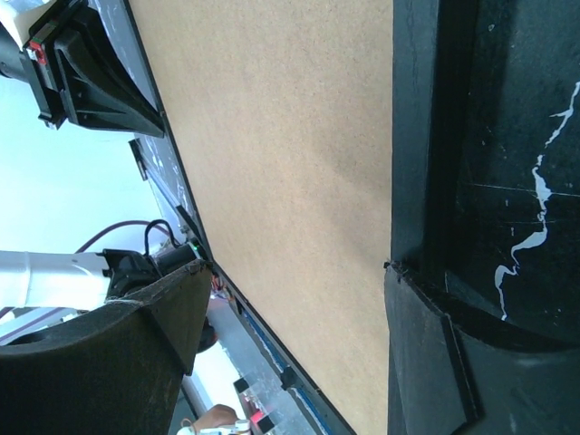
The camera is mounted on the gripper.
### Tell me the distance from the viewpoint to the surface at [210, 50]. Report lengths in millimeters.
Roughly 235 mm.

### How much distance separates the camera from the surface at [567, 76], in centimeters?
Roughly 8.4 cm.

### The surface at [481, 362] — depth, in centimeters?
Roughly 6.3 cm.

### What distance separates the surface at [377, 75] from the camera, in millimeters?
Roughly 126 mm.

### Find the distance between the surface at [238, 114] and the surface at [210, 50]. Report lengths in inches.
Roughly 1.6 in.

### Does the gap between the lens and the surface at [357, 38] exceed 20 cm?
Nope.

